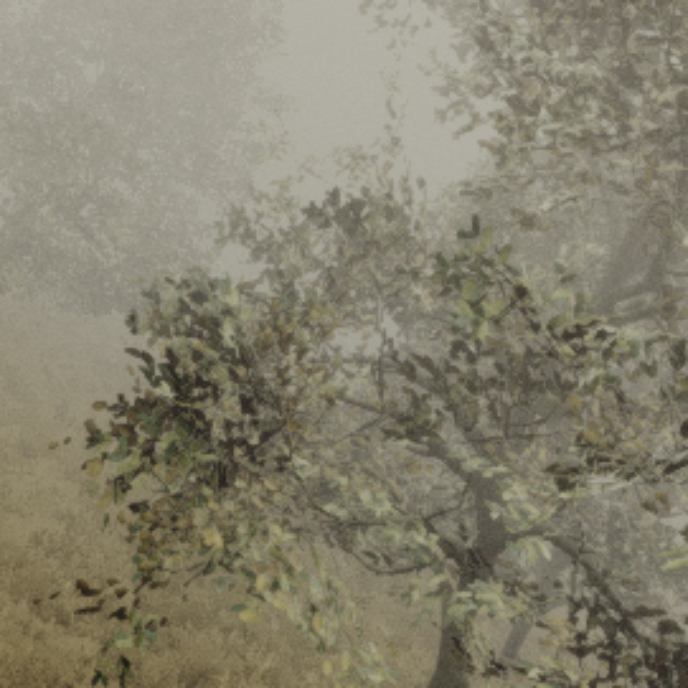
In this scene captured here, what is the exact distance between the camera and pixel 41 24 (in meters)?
26.5

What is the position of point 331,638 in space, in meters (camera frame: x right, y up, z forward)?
(-0.12, -2.52, 7.79)

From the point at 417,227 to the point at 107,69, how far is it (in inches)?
792

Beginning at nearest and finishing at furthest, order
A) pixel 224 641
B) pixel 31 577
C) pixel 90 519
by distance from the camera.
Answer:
pixel 31 577 → pixel 224 641 → pixel 90 519

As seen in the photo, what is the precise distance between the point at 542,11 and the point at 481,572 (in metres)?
7.55

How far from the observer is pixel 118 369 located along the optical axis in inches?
1119

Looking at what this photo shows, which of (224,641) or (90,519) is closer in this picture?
(224,641)

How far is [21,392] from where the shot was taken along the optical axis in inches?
758

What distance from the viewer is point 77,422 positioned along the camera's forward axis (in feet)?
63.7

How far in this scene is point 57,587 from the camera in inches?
433

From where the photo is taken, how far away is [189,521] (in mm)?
7813

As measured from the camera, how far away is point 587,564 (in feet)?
31.6

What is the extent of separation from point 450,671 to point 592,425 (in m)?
7.03

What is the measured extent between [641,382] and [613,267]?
6239 millimetres

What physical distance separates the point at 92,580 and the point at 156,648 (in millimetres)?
1396

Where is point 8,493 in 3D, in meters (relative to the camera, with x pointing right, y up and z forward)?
(-5.20, -2.17, 13.06)

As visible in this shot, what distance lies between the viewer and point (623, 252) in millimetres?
11014

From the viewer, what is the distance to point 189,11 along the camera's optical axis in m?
23.1

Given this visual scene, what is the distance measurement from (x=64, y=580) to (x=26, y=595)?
1.14 m

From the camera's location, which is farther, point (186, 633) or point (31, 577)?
point (186, 633)

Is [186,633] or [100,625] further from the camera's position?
[186,633]

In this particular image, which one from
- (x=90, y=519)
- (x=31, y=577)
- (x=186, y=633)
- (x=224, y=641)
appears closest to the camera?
(x=31, y=577)

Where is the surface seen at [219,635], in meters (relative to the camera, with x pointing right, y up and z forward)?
(-1.79, -4.00, 12.45)
